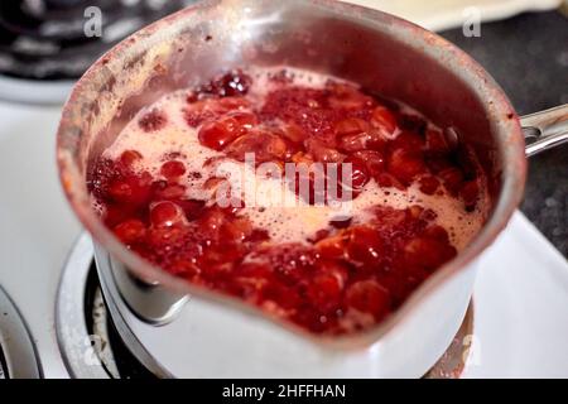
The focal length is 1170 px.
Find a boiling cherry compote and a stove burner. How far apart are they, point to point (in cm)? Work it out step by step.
Boiling cherry compote: at (303, 235), depth ≈ 43.2 cm
Stove burner: at (118, 355), depth ≈ 45.4 cm
Offset in the image plane ≈ 8.6 cm
Depth offset = 45.4 - 43.2 = 2.2 cm
Distance = √(offset in the image plane² + depth offset²) = √(8.6² + 2.2²) = 8.9 cm
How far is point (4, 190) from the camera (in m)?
0.501
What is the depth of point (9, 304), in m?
0.461
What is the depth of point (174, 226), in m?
0.430
